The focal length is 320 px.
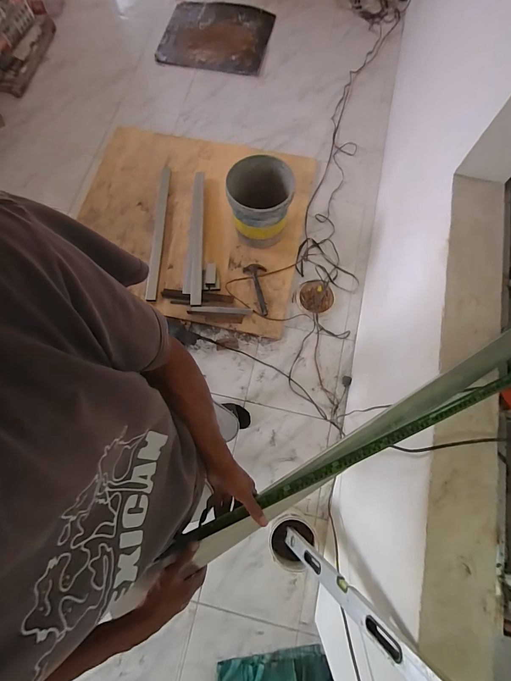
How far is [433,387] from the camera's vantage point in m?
0.67

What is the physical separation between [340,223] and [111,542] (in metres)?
1.67

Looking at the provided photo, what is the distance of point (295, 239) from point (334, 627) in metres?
1.65

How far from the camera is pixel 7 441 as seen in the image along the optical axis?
18.8 centimetres

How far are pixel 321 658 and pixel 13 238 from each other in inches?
62.06

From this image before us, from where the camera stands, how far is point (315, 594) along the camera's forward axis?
3.938ft

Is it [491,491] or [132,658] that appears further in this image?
[132,658]

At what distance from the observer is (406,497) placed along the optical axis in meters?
0.74

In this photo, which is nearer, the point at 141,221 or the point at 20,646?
the point at 20,646

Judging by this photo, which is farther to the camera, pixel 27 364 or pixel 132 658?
pixel 132 658

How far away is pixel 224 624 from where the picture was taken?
3.876ft

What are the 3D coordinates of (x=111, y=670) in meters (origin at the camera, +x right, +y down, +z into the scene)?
(-0.523, 1.195, 1.152)

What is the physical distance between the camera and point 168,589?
1.634 ft

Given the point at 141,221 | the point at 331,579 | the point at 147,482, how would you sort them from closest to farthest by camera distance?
the point at 147,482, the point at 331,579, the point at 141,221

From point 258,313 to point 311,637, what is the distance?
4.219ft

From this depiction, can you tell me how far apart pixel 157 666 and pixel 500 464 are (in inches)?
53.21

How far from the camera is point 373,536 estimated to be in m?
0.91

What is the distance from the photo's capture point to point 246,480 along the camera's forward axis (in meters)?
0.58

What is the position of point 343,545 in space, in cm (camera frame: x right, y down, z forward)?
(29.2, 67.9, 105.2)

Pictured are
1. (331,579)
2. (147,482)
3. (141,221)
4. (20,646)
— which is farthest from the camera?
(141,221)

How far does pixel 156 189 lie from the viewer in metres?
1.67

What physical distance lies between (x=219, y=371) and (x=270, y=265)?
1.916ft

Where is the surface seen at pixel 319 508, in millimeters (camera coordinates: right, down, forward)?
(261, 687, 1300)
